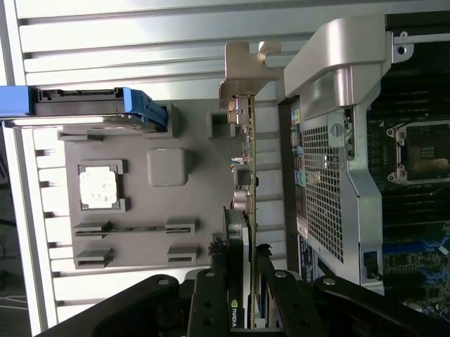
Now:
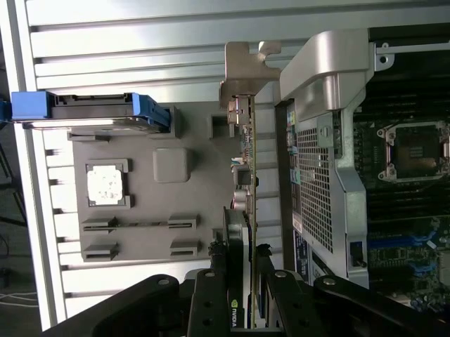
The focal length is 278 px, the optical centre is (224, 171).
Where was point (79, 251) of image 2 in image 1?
[71, 257]
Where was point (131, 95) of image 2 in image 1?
[122, 89]
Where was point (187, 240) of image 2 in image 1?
[185, 245]
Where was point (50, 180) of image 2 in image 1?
[41, 182]
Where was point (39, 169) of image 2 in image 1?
[29, 170]
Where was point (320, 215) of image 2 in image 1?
[329, 221]
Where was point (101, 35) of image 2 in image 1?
[94, 29]
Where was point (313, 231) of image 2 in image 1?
[320, 237]
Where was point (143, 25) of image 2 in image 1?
[138, 18]
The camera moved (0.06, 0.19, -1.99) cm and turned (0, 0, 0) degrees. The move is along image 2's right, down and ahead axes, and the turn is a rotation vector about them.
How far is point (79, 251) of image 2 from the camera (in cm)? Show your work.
In image 1: (71, 257)
Lens distortion: small
With the camera's turn undone = (71, 257) rotated by (0, 0, 0) degrees = (71, 257)
Disparity in x = 71 - 79 = -8 px, too small to triangulate
Depth by eye ≈ 38.1 cm
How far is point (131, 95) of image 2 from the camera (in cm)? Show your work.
In image 1: (122, 89)
Lens distortion: small
With the camera's turn undone = (122, 89) rotated by (0, 0, 0) degrees = (122, 89)
Disparity in x = 122 - 131 = -9 px, too small to triangulate
Depth by eye ≈ 21.1 cm
